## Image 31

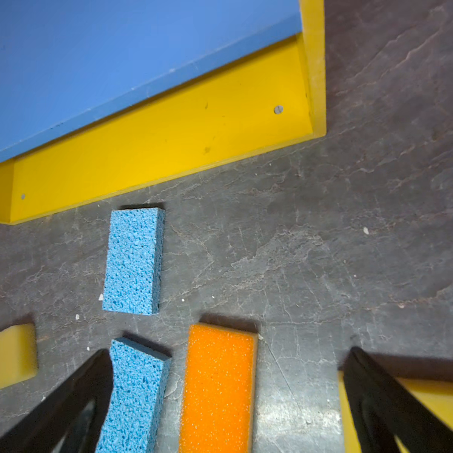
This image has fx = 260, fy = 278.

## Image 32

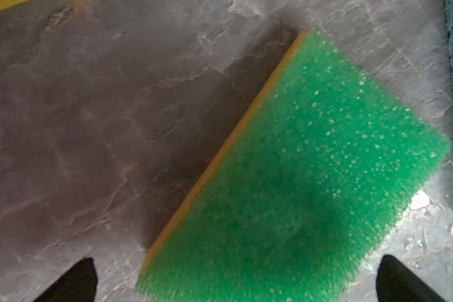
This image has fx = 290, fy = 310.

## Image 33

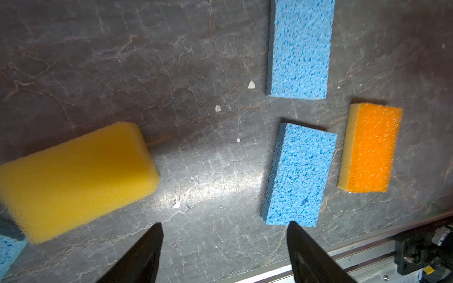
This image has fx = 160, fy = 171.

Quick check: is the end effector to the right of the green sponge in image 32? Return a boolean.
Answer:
false
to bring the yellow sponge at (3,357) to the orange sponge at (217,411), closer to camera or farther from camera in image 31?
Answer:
closer
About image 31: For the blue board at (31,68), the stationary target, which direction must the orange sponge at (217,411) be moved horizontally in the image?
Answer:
left
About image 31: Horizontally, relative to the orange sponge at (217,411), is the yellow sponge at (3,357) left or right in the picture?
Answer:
left
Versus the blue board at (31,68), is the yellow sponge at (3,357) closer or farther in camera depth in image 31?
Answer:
farther
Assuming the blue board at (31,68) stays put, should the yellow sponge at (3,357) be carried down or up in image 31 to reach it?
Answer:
up
